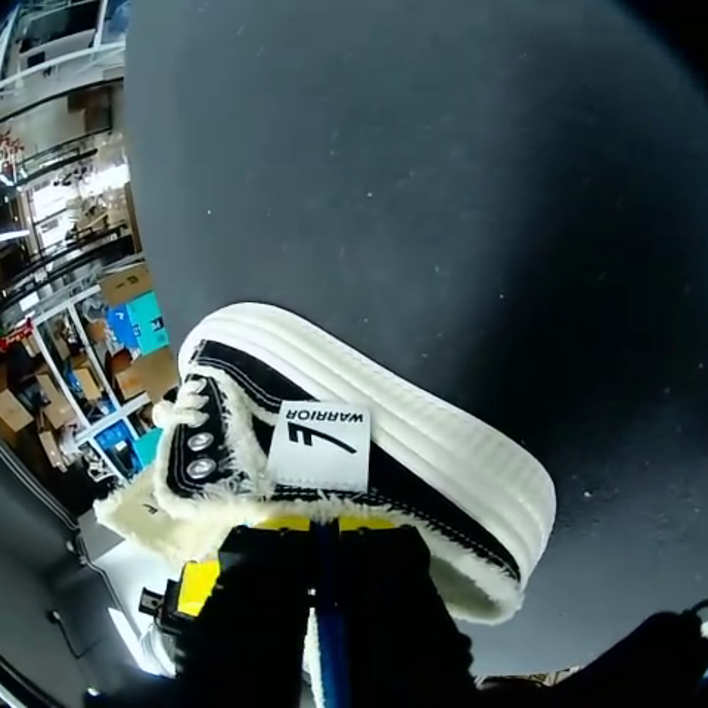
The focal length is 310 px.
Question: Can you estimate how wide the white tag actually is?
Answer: roughly 3.5 centimeters

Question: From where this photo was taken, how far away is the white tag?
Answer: The depth is 10.8 centimeters.

